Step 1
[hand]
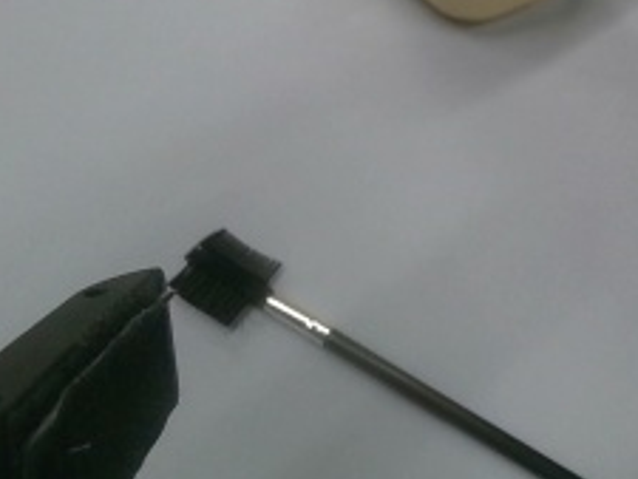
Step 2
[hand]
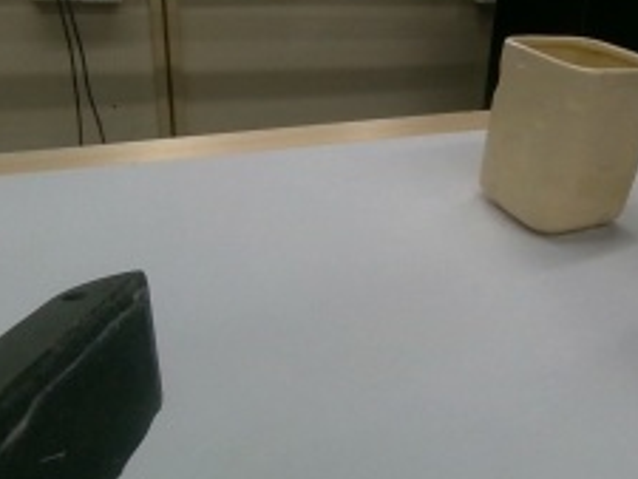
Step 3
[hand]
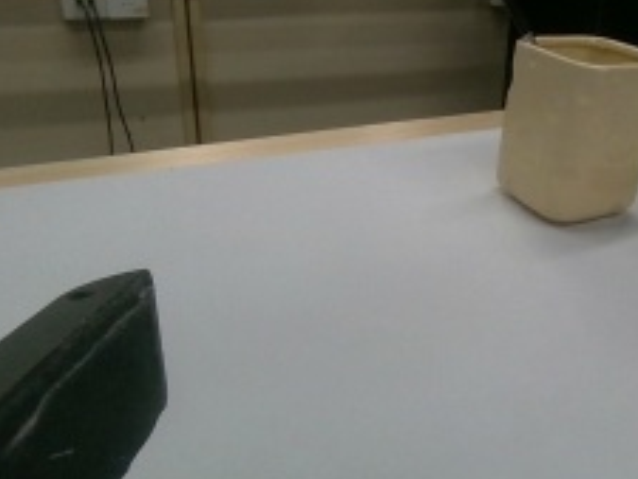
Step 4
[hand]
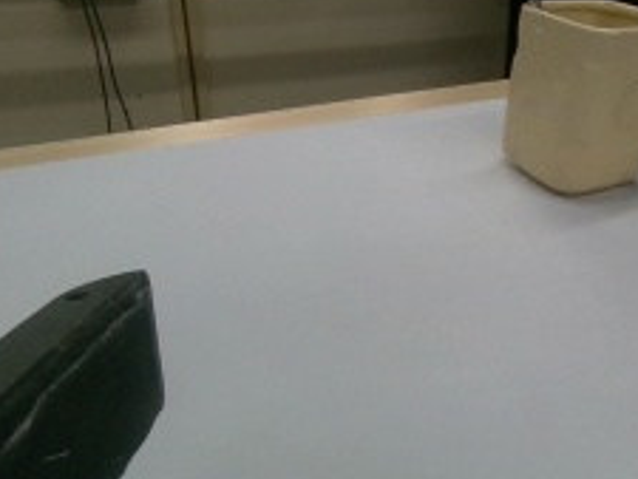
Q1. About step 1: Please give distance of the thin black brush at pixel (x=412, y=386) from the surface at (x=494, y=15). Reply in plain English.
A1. 15.2 cm or so.

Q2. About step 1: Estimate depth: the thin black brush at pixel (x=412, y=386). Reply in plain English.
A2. Looks like 16.5 cm.

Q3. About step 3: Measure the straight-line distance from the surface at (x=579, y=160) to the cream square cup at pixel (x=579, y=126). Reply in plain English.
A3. The distance is about 2.3 cm.

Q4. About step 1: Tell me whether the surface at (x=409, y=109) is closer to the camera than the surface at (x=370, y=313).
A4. No.

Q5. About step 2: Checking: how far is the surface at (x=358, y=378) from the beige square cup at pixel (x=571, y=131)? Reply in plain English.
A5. It's about 19.4 cm.

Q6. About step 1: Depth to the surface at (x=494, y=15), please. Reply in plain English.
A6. Its depth is about 23.5 cm.

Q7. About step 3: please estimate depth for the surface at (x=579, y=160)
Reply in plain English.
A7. I'd estimate 37.3 cm.

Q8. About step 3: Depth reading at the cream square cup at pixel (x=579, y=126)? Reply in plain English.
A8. Depth: 36.2 cm.

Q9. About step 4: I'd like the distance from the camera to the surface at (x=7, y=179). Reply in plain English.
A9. Around 41.5 cm.

